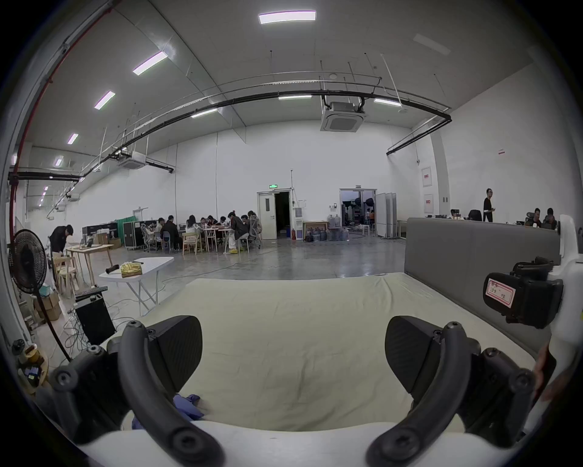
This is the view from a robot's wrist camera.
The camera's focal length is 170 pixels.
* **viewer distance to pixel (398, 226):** 604.2 centimeters
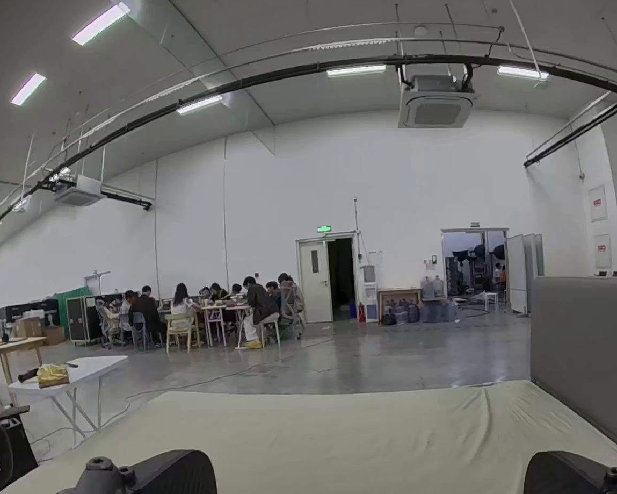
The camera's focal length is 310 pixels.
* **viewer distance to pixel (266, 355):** 440.5 centimeters
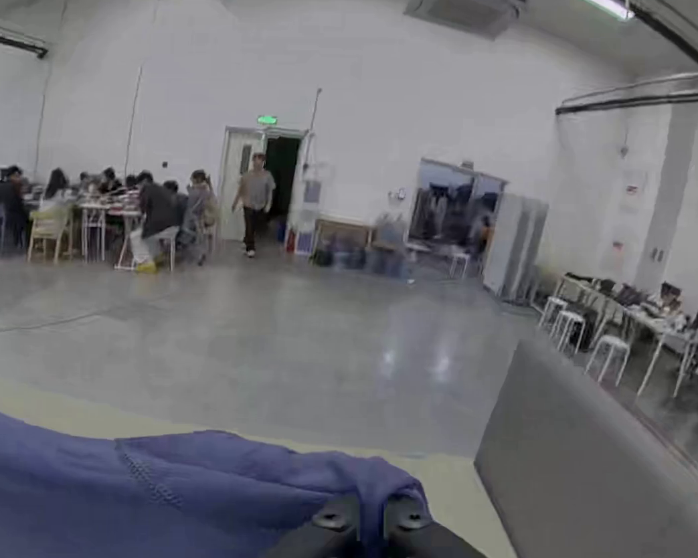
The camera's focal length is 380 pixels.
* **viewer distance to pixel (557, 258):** 680.4 centimeters
